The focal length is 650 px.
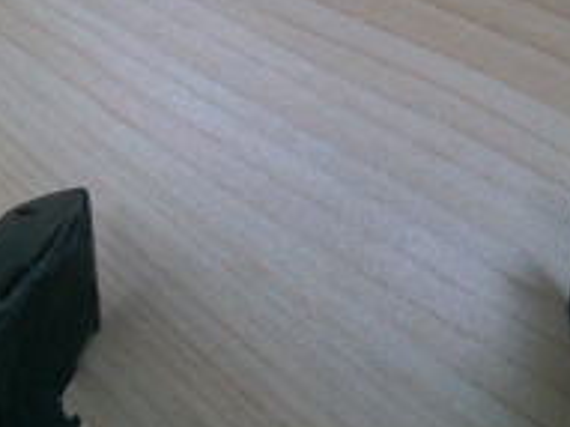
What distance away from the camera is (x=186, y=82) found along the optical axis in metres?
0.123

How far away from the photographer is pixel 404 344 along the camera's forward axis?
0.336 feet

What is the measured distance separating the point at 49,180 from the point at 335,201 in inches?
2.00

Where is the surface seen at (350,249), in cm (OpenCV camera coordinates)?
(1.1, 0.6, 10.9)

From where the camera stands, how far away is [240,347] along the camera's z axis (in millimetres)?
102

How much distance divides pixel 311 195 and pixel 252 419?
0.038m

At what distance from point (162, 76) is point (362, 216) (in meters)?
0.047

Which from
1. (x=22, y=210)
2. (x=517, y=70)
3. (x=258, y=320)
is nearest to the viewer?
(x=22, y=210)

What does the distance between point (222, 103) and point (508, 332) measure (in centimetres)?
6.4

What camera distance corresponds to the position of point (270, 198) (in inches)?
4.44

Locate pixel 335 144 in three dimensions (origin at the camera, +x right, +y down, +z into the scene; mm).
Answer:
(9, -13, 117)

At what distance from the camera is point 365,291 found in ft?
0.348

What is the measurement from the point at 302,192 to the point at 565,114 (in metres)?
0.052

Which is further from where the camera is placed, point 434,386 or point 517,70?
point 517,70

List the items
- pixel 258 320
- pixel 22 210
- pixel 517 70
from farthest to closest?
pixel 517 70
pixel 258 320
pixel 22 210

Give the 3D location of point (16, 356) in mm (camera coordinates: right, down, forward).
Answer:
(-27, 14, 66)

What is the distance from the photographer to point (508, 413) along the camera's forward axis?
0.098m

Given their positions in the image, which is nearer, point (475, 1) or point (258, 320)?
point (258, 320)

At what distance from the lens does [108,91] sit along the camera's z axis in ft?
0.402

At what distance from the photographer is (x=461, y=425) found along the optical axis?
97mm

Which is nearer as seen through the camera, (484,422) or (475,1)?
(484,422)

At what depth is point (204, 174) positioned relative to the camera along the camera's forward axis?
115 mm
